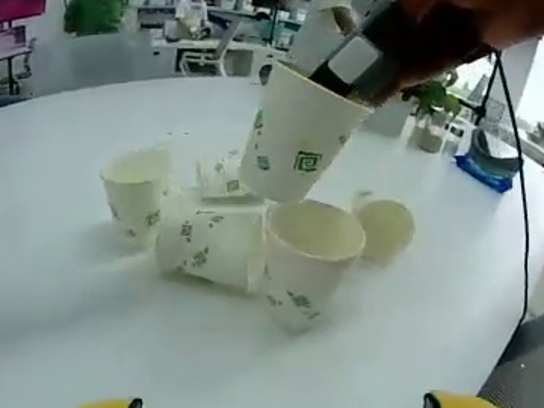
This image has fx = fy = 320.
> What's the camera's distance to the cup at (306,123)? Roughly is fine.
18 cm.
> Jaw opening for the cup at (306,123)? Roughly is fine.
6 cm.
